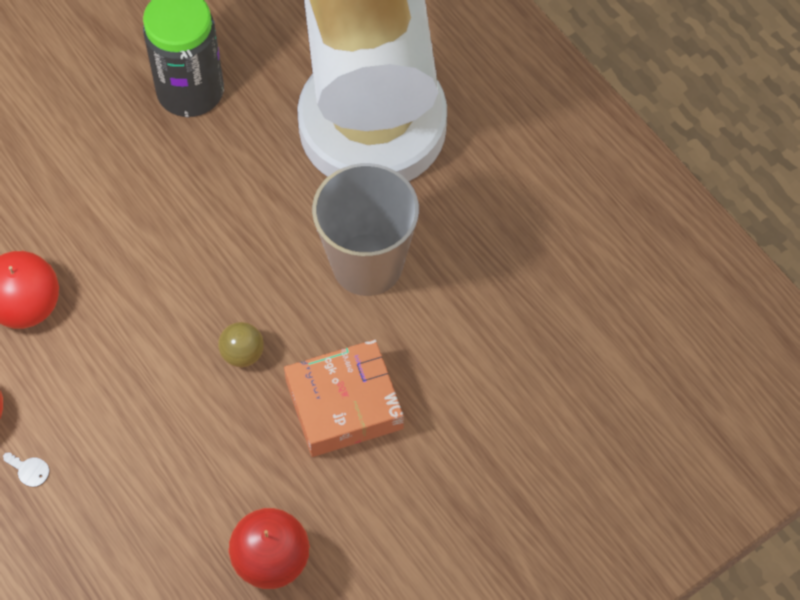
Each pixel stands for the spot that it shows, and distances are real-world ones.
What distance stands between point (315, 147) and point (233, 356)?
0.220 m

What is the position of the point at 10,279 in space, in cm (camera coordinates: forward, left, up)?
(167.5, 33.8, 1.8)

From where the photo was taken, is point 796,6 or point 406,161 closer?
point 406,161

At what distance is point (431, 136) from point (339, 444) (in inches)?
12.08

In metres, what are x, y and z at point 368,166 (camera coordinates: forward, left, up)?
(1.679, 0.027, 0.116)

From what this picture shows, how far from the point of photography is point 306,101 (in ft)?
5.870

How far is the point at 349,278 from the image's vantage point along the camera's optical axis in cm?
170.3

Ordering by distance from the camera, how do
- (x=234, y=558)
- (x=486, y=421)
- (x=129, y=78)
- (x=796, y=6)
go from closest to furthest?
(x=234, y=558) < (x=486, y=421) < (x=129, y=78) < (x=796, y=6)

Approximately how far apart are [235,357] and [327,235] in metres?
0.137

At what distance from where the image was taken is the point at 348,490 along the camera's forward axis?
165.5 centimetres

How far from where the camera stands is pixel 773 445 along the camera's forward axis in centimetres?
167.3

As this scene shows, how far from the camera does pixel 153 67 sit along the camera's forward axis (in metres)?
1.763

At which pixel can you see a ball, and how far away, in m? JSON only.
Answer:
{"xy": [241, 344], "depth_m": 1.675}

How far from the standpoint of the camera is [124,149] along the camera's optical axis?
71.14 inches

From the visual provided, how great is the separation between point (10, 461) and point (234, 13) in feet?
1.641

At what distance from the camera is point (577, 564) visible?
162.5cm

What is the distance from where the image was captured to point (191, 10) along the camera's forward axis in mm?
1726

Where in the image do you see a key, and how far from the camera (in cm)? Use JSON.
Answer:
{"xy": [29, 470], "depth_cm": 166.0}

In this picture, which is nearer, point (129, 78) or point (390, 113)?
point (390, 113)
